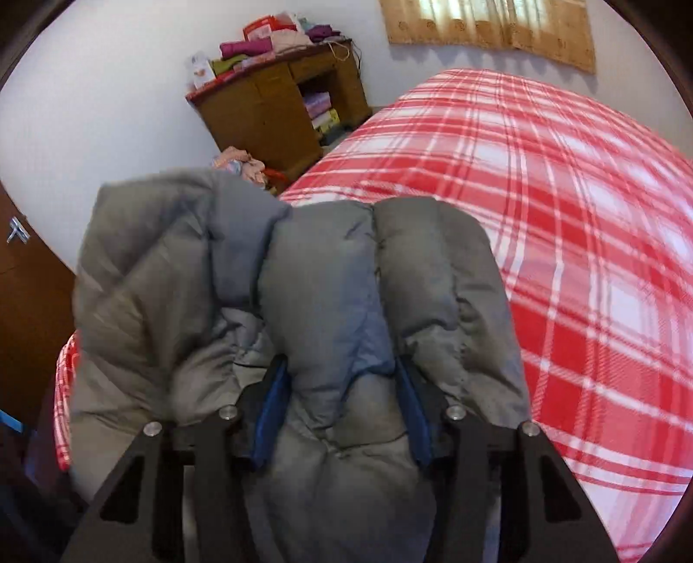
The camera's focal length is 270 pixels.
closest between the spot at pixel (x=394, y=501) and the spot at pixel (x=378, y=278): the spot at pixel (x=394, y=501)
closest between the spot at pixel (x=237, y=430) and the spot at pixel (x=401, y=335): the spot at pixel (x=237, y=430)
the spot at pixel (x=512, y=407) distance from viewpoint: 0.082 meters
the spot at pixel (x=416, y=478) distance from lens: 0.080 meters
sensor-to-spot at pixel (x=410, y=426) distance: 0.082 meters
